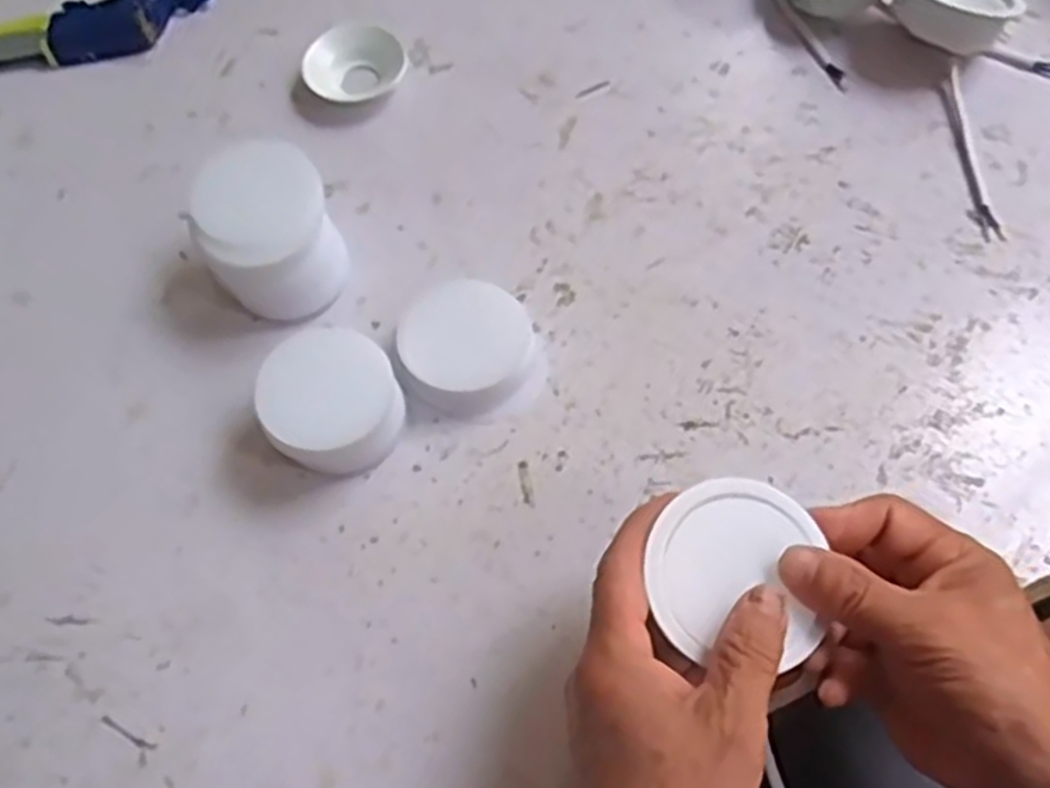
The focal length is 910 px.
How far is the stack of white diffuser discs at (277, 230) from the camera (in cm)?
43.9
